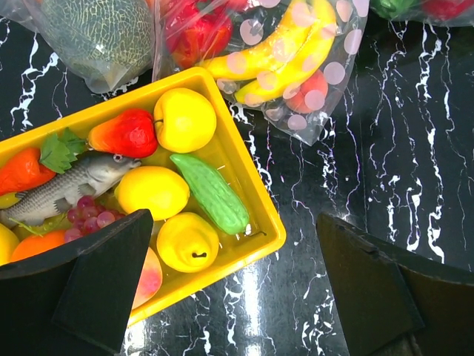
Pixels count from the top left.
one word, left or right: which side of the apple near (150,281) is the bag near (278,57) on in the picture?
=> right
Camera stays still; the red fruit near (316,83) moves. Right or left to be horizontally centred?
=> left
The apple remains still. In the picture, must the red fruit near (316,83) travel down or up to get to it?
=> down
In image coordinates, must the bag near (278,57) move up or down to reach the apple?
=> down
